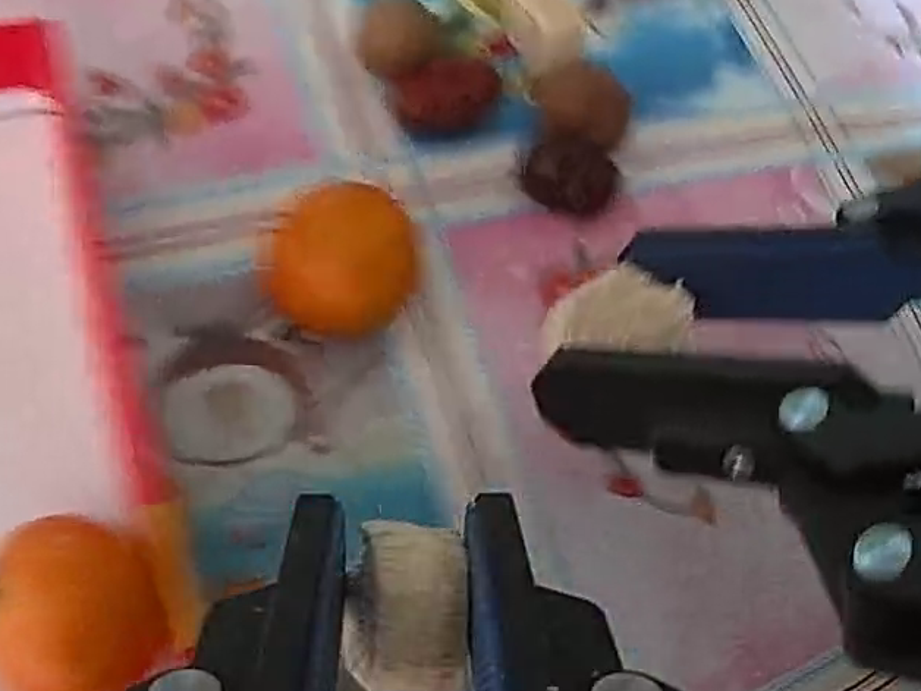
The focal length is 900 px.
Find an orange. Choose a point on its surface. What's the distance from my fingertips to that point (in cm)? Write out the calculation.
Where the fingertips would meet: at (395, 533), depth ≈ 13.1 cm
Orange: at (336, 261), depth ≈ 17.6 cm
Ahead = object depth − fingertip depth = 17.6 − 13.1 = 4.5 cm
Right of the fingertips ≈ -1.2 cm
Down from the fingertips ≈ -4.2 cm
Straight-line distance = √(ahead² + right² + down²) = √(4.5² + (-1.2)² + (-4.2)²) = 6.3 cm
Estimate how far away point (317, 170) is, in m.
0.212
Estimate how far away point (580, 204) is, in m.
0.213
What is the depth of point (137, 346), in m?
0.184
